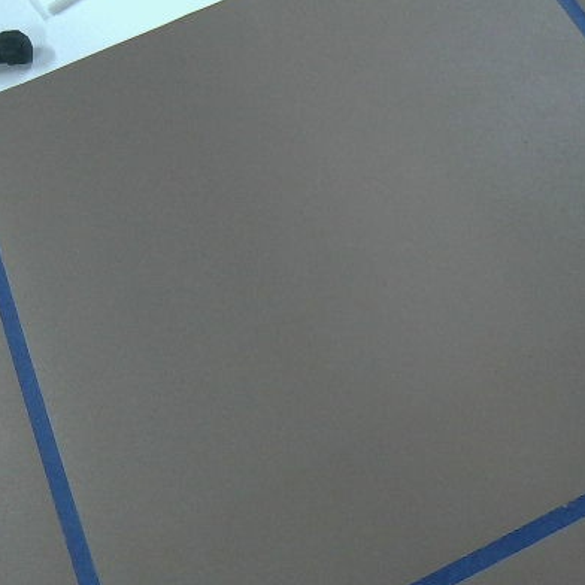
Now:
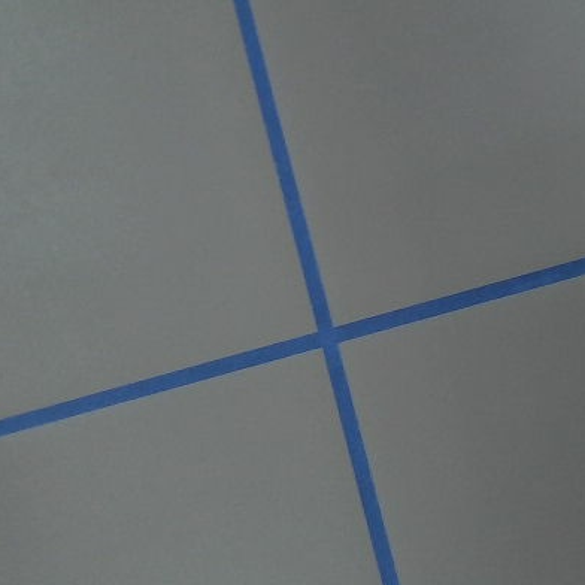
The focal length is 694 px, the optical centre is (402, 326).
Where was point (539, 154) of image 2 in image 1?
[365, 455]
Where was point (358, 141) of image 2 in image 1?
[158, 477]
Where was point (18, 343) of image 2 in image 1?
out of view
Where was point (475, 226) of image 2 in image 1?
[304, 555]
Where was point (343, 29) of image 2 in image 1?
[133, 355]
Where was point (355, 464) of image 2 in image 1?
out of view
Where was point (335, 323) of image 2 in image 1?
out of view
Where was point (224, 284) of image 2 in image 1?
out of view
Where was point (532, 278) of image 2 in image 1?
out of view
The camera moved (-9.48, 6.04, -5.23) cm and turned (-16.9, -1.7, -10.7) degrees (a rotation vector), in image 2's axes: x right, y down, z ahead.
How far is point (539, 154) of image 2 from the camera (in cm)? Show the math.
In image 1: (365, 455)
Lens distortion: small
Without the rotation = (365, 455) rotated by (16.9, 1.7, 10.7) degrees = (382, 243)
Disparity in x = 382 - 539 = -157 px
Pixels from centre = 382 - 402 = -20 px
Depth = (focal length * move right - pixels from centre * move ahead) / disparity = (694 * (-9.48) - (-20) * (-5.23)) / (-157) = (-6579.12 - 104.6) / (-157) = -6683.72 / (-157) = 42.6 cm
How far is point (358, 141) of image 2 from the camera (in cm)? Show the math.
In image 1: (158, 477)
Lens distortion: small
Without the rotation = (158, 477) rotated by (16.9, 1.7, 10.7) degrees = (179, 226)
Disparity in x = 179 - 358 = -179 px
Pixels from centre = 179 - 402 = -223 px
Depth = (focal length * move right - pixels from centre * move ahead) / disparity = (694 * (-9.48) - (-223) * (-5.23)) / (-179) = (-6579.12 - 1166.29) / (-179) = -7745.41 / (-179) = 43.3 cm
